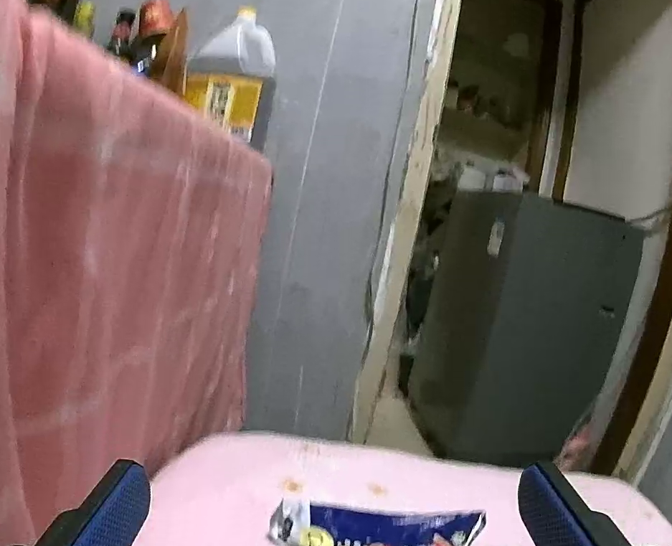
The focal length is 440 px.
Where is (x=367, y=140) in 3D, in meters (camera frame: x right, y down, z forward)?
(0.051, -0.218, 0.697)

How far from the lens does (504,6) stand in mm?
1842

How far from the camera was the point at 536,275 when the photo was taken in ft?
3.65

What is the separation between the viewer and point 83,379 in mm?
158

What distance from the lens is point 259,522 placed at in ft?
0.79

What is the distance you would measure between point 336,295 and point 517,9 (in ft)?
6.66

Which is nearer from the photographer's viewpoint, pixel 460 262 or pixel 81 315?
pixel 81 315

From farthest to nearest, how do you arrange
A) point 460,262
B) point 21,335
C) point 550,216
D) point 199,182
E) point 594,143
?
point 594,143, point 460,262, point 550,216, point 199,182, point 21,335

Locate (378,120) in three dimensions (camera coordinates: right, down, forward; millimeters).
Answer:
(69, -252, 693)

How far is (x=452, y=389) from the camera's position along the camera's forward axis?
1.29 metres

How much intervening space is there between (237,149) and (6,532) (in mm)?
327

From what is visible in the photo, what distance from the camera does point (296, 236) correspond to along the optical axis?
0.71 m

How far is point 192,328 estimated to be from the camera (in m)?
0.34

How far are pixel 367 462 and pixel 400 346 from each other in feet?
4.64

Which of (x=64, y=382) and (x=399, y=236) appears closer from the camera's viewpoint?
(x=64, y=382)

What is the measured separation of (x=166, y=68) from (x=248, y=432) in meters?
0.62

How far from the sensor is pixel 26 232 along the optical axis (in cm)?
10.2

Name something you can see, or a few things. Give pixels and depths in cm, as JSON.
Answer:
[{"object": "flat blue snack wrapper", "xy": [378, 529], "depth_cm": 24.8}]
